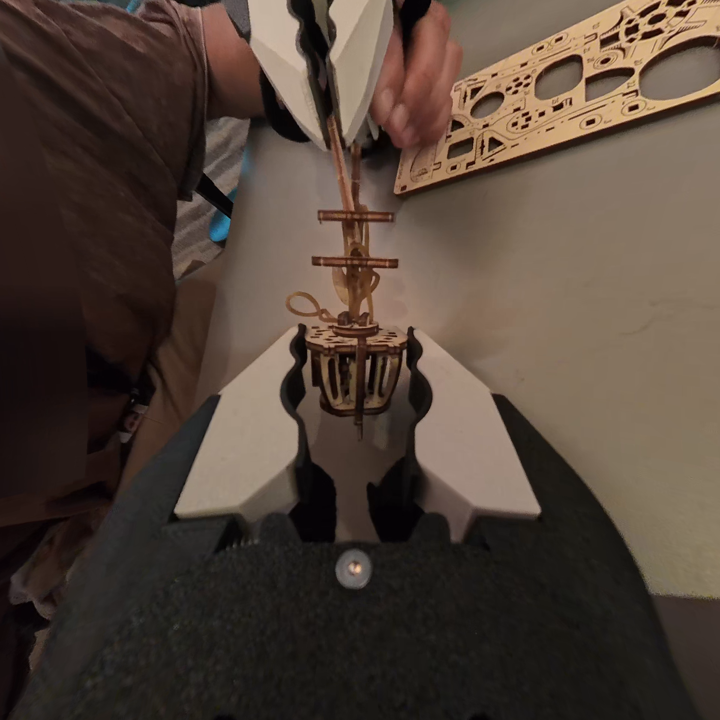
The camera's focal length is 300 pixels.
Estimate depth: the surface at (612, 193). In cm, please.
Around 14.8 centimetres
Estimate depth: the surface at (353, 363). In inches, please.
Around 4.9 inches
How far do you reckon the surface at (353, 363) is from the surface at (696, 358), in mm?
Around 132 millimetres
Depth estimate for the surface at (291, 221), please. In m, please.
Around 0.288 metres
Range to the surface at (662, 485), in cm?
Around 10.9 centimetres
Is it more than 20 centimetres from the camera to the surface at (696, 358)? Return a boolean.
False
